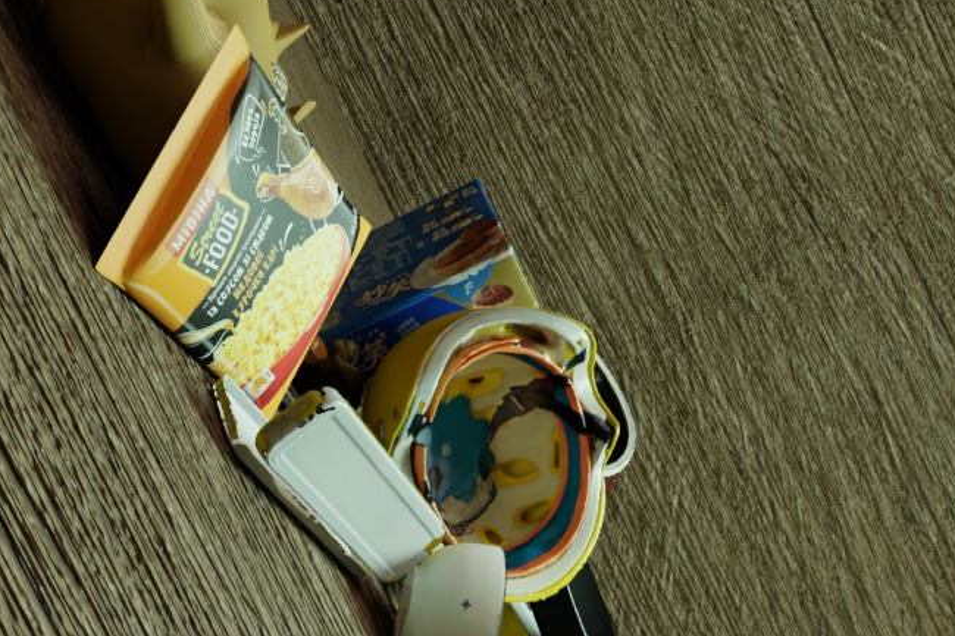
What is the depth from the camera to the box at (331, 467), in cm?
88.3
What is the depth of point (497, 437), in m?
1.032
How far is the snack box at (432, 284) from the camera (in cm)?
119.1
